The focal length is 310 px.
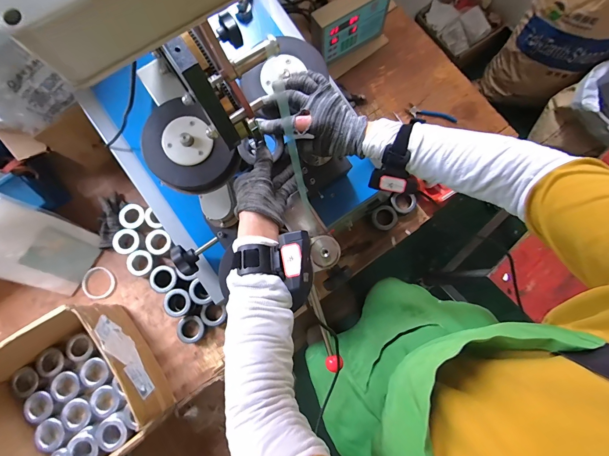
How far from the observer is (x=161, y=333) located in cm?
80.6

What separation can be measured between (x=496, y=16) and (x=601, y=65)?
20.06 inches

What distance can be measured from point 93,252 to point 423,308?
0.84 metres

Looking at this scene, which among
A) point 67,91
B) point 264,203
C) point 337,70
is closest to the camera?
point 264,203

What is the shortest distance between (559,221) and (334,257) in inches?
12.53

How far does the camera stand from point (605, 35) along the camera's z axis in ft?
4.03

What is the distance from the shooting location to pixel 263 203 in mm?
393

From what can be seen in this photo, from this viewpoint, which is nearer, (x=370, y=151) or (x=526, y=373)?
(x=526, y=373)

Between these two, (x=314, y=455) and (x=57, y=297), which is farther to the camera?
(x=57, y=297)

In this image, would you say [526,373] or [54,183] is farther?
[54,183]

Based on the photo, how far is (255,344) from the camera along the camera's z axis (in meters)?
0.32

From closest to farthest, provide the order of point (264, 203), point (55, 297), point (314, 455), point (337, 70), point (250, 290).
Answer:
1. point (314, 455)
2. point (250, 290)
3. point (264, 203)
4. point (55, 297)
5. point (337, 70)

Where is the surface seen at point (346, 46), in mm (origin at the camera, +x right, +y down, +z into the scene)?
(127, -544, 921)

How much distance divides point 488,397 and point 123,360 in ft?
2.29

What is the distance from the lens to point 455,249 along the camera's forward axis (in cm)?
163.7

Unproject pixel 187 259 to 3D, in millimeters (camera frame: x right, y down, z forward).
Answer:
(-224, 61, 588)

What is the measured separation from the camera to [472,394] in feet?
0.88

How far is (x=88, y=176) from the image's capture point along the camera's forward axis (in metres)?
0.89

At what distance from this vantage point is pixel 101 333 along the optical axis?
67.1 centimetres

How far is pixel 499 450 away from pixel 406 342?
0.916ft

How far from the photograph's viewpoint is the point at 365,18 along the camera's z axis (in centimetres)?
85.0

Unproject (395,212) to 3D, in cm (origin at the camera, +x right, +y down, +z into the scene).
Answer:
(24.8, -4.1, 83.8)

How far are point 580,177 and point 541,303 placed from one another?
2.074 ft
